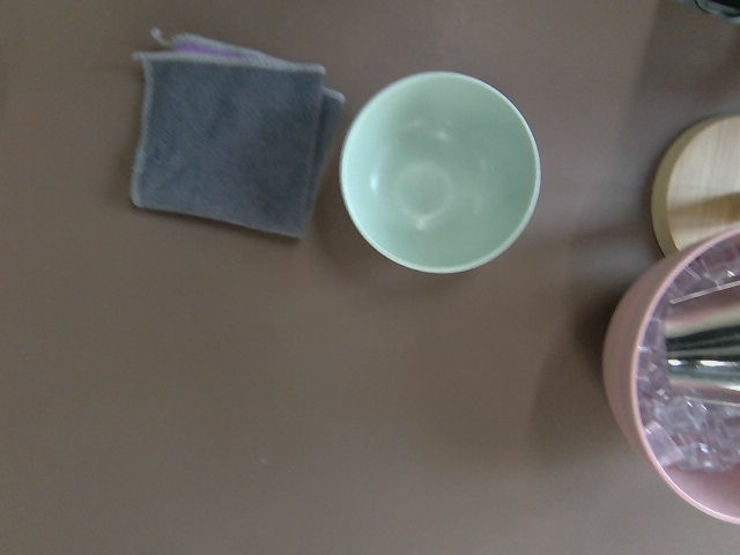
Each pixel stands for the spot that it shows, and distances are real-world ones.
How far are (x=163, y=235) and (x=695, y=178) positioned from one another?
0.413 m

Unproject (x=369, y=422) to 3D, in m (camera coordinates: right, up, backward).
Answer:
(-0.001, -0.111, -0.403)

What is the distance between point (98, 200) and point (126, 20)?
0.426ft

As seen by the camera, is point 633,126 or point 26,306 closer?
point 26,306

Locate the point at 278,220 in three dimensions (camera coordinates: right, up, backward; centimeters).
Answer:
(-6.7, 4.0, -38.5)

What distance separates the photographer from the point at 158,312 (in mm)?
383

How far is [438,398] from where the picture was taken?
0.410 metres

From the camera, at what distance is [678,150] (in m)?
0.426

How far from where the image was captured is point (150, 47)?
381 mm

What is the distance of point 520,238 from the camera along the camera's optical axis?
16.43 inches

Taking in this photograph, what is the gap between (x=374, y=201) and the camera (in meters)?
0.377

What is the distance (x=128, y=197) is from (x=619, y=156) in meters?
0.376

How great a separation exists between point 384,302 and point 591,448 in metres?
0.204

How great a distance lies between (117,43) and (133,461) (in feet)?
0.977

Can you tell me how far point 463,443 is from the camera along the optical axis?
1.352 ft

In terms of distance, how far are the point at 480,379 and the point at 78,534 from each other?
31.2cm

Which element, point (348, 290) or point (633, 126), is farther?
point (633, 126)

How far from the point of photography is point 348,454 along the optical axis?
0.401 metres

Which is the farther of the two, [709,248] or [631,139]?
[631,139]

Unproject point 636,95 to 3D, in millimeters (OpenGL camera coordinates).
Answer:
(213, 145, -429)

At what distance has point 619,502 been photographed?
0.429m
